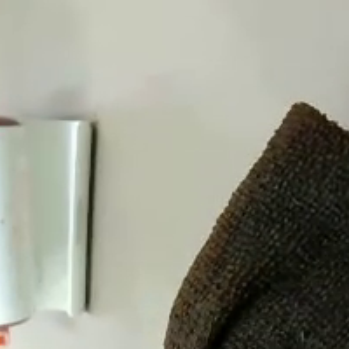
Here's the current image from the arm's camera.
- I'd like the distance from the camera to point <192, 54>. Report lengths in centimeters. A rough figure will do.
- About 28 centimeters
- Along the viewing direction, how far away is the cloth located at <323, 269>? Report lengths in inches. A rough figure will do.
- About 5 inches
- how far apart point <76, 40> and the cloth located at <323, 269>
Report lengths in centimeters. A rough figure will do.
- About 27 centimeters
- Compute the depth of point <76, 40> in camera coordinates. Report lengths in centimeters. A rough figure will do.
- About 36 centimeters
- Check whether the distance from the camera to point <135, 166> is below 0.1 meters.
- Nope
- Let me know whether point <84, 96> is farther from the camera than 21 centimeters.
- Yep
